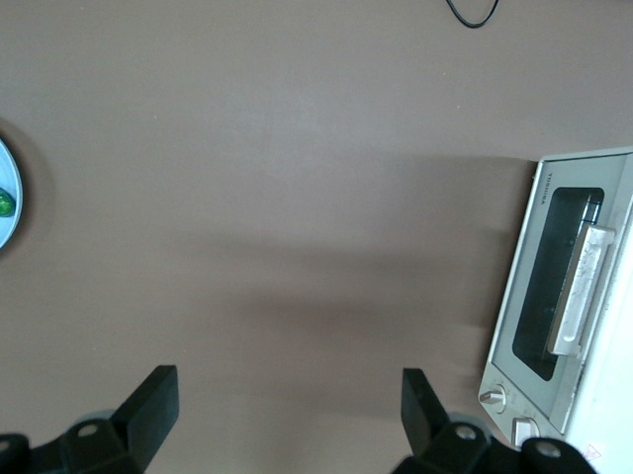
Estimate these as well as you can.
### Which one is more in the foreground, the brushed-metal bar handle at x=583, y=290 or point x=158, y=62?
The brushed-metal bar handle at x=583, y=290

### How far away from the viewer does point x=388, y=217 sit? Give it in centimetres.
54.9cm

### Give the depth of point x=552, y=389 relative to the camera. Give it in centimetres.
41.5cm

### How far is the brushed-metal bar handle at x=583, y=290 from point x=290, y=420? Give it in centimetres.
44.0cm

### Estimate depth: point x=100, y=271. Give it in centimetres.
54.7cm

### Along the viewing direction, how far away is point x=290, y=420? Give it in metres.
0.588m

